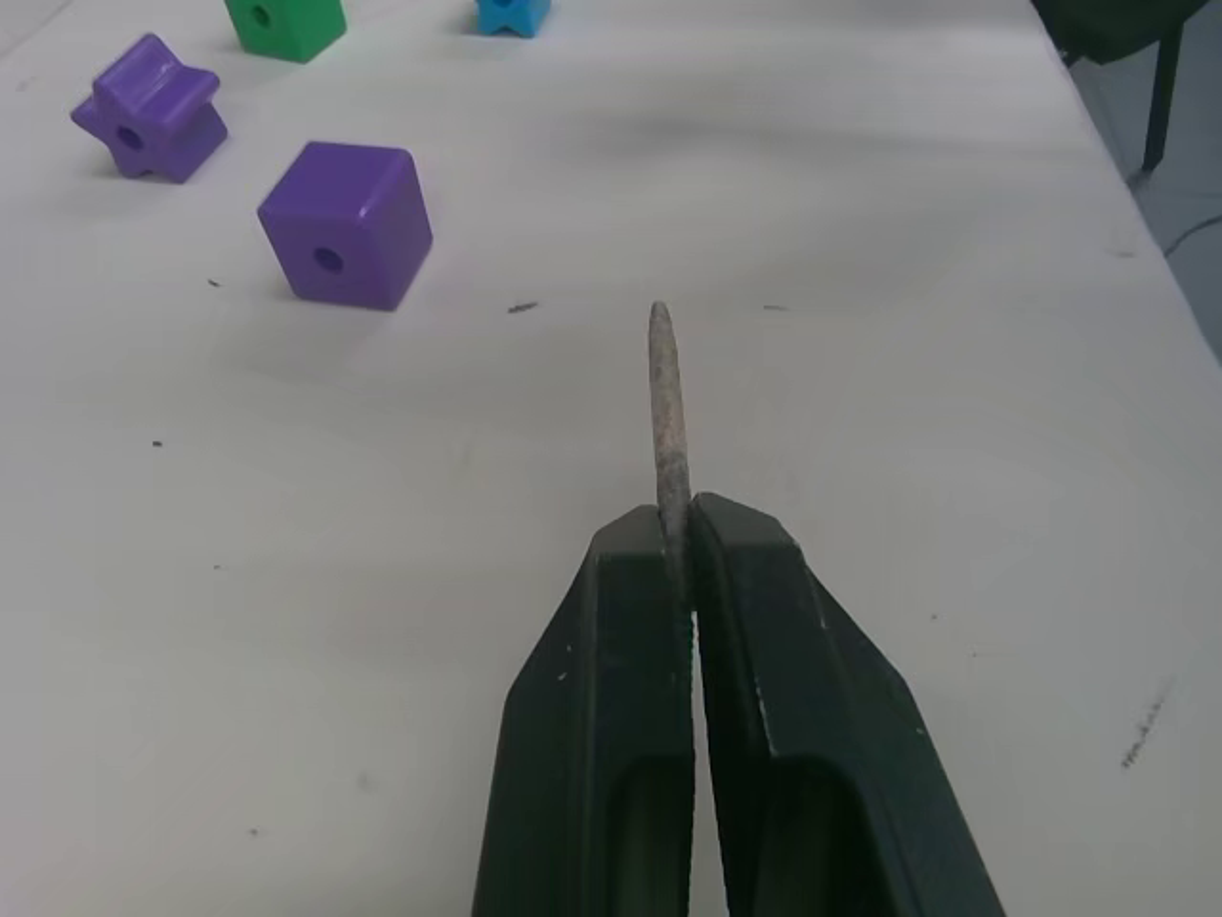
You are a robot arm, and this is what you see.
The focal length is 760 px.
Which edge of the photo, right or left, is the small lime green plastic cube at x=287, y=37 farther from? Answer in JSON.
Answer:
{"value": "right"}
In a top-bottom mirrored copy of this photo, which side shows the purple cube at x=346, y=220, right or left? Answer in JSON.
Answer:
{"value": "left"}
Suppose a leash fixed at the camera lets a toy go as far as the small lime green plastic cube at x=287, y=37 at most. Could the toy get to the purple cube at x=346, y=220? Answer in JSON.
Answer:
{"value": "yes"}
